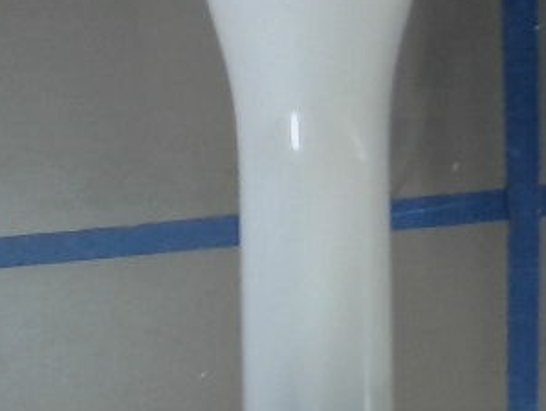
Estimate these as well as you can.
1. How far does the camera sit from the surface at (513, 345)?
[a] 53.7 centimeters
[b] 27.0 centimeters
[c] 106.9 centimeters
[b] 27.0 centimeters
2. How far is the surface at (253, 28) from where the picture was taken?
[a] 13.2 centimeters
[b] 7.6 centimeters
[a] 13.2 centimeters
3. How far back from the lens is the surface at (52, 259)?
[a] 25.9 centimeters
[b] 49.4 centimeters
[a] 25.9 centimeters
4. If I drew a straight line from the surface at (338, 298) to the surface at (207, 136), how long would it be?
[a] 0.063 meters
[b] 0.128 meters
[b] 0.128 meters
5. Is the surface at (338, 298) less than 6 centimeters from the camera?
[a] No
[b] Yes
[a] No
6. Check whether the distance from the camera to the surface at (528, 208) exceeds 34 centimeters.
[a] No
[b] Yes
[a] No
